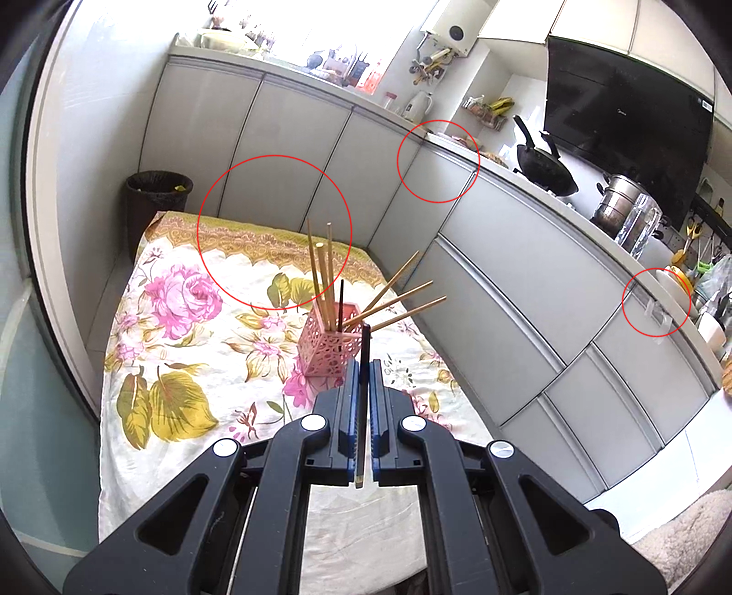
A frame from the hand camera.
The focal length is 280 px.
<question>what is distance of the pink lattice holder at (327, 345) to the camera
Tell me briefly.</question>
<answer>That's 387 millimeters.</answer>
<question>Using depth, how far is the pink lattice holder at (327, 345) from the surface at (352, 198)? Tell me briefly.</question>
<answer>The distance is about 1065 millimeters.</answer>
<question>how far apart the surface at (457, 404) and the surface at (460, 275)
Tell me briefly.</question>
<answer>That's roughly 631 millimeters.</answer>
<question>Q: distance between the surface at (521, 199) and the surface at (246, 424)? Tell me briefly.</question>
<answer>approx 986 millimeters</answer>
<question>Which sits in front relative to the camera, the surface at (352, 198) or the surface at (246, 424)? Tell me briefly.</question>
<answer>That's the surface at (246, 424).</answer>
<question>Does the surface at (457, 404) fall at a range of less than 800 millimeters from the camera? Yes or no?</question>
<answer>Yes.</answer>
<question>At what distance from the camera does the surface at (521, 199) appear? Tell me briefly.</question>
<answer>Roughly 819 millimeters.</answer>
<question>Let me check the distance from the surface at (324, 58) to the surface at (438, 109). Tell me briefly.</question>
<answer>Around 783 millimeters.</answer>
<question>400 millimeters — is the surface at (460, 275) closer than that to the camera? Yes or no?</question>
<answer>No.</answer>
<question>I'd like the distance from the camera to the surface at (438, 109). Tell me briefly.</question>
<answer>Close to 1472 millimeters.</answer>
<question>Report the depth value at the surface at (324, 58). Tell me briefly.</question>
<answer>I'd say 1179 millimeters.</answer>
